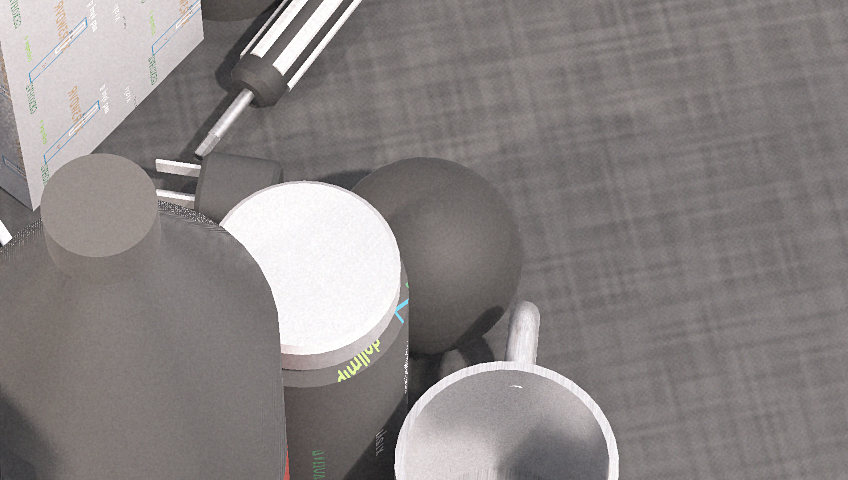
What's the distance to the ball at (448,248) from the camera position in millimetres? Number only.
1171
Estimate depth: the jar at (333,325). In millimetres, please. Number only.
1070
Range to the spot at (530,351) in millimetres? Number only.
1144
